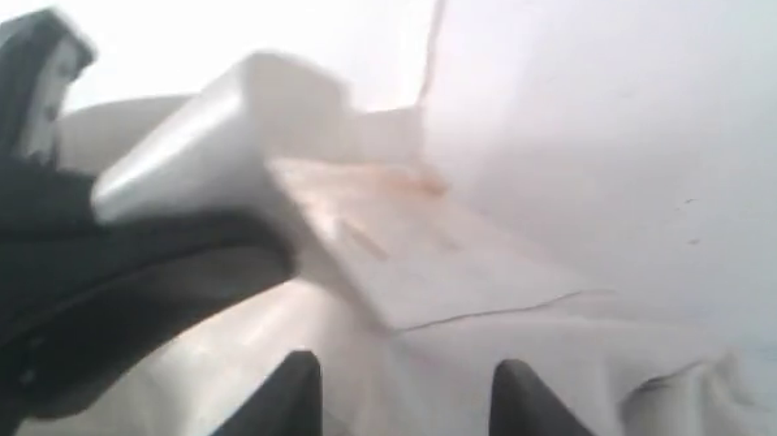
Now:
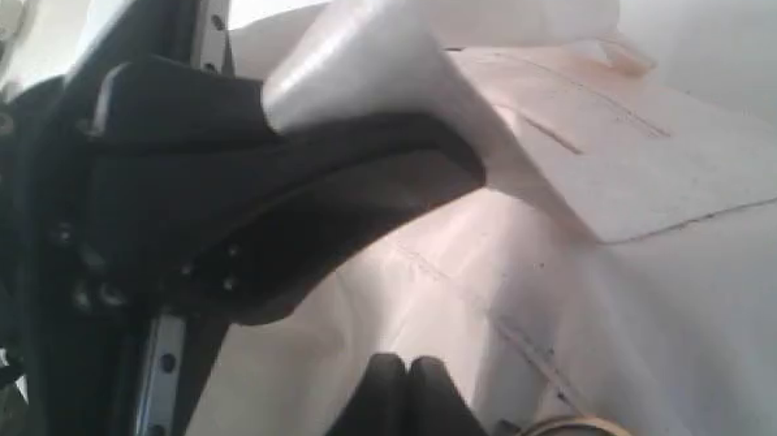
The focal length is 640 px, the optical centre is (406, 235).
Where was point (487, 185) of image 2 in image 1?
[296, 277]
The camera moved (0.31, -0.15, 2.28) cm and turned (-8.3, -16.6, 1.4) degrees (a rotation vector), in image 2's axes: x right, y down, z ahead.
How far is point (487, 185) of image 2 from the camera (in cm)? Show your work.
Match in image 1: (296, 277)
Lens distortion: small
Without the rotation = (296, 277) rotated by (8.3, 16.6, -1.4) degrees = (483, 184)
Shift in x = 483 - 487 = -4 px, too small to triangulate
Depth ≈ 13.1 cm
